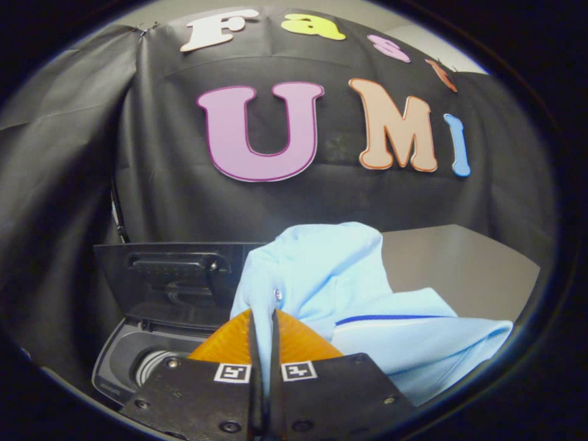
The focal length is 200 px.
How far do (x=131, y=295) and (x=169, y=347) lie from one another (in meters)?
0.15

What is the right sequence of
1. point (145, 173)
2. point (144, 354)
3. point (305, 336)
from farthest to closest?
point (145, 173), point (144, 354), point (305, 336)

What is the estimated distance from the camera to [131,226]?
1.302ft

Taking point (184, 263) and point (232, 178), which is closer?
point (184, 263)

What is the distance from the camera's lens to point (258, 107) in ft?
1.35

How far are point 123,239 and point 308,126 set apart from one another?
1.926 feet

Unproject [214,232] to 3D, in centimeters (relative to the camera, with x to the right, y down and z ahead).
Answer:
(-20.9, 3.6, 50.2)

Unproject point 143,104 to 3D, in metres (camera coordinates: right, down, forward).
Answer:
(-0.383, -0.371, 0.330)

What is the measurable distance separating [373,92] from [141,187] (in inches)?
26.58

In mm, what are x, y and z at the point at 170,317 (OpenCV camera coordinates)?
(-235, 219, 294)

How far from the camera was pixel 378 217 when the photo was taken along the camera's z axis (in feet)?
1.77

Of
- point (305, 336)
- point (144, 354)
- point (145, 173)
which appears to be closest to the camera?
point (305, 336)

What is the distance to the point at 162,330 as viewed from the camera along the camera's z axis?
29.0 centimetres

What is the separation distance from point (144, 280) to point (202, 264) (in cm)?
12.9

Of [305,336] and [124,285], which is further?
[124,285]

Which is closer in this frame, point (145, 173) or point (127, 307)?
point (127, 307)

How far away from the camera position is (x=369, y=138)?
0.44 meters

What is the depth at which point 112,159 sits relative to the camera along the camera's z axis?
13.19 inches

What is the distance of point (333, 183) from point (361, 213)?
12.3 cm

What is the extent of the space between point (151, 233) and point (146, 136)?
30.3 cm

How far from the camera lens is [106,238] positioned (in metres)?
0.35

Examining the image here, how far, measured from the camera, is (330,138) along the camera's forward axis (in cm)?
45.2

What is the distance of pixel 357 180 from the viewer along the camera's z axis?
1.636ft
